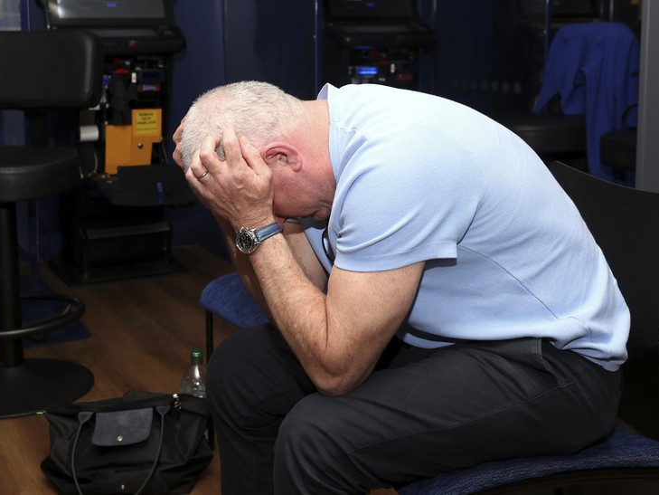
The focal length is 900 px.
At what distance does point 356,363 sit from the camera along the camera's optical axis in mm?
1376

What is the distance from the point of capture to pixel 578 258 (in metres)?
1.48

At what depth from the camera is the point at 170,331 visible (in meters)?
3.36

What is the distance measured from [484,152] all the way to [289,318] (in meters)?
0.40

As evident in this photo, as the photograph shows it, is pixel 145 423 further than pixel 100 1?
No

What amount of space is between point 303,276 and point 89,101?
1636 millimetres

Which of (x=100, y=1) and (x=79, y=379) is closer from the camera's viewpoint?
(x=79, y=379)

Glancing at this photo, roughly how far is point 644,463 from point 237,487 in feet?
2.53

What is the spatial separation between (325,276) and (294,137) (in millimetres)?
440

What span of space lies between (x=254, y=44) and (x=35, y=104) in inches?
58.4

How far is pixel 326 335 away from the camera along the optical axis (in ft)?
4.52

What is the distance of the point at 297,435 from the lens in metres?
1.38

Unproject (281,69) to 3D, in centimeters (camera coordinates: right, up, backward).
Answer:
(-22, 80, -408)

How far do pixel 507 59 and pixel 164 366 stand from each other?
256cm

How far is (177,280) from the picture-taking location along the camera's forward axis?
400 cm

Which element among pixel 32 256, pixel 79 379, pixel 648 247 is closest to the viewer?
pixel 648 247

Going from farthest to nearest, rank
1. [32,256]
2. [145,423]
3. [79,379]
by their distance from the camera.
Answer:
[32,256], [79,379], [145,423]

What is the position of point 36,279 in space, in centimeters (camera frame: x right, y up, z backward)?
(-114, -12, -349)

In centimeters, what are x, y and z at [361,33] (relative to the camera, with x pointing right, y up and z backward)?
(15, 98, -416)

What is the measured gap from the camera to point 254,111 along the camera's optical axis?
142 cm

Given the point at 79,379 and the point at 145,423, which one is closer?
the point at 145,423

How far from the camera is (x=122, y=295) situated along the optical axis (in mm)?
3795

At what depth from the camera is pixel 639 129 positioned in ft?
9.51
